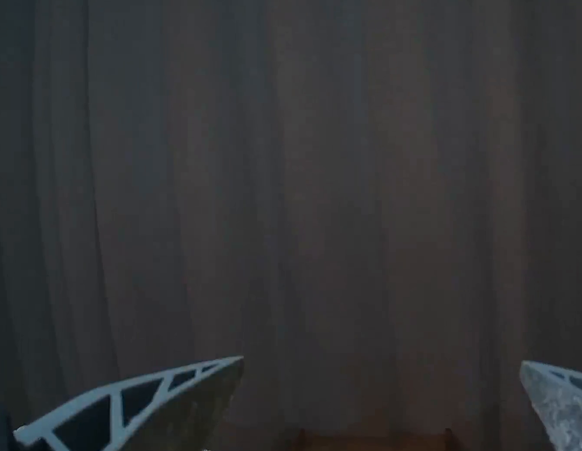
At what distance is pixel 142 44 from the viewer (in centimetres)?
103.3

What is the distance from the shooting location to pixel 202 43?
98.9 centimetres

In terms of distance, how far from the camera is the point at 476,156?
813mm

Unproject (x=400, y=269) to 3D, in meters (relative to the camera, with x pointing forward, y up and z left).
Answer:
(0.888, -0.094, -0.230)

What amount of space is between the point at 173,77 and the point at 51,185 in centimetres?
41.5

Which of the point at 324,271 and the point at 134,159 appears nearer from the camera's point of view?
the point at 324,271

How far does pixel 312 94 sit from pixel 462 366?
0.680m

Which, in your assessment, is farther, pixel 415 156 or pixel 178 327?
pixel 178 327

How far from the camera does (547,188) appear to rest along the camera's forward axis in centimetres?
76.7

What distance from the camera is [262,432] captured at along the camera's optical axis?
103.0 centimetres

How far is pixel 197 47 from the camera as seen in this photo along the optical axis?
3.256ft

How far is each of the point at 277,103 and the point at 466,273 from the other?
550mm

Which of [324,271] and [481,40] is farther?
[324,271]

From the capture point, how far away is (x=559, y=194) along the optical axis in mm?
760

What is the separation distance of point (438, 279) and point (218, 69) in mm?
677

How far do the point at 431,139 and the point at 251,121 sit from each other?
1.307ft

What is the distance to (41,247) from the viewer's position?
3.709ft

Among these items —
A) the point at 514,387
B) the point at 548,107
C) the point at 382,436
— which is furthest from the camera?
the point at 382,436

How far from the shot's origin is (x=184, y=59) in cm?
100.2

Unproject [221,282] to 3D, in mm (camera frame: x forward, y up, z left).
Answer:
(1010, -130, 164)

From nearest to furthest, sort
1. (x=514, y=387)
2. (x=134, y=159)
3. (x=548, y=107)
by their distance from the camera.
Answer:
(x=548, y=107)
(x=514, y=387)
(x=134, y=159)

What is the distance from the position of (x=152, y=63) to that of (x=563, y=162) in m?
0.939

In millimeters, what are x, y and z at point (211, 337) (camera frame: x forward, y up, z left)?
(1032, -264, 195)
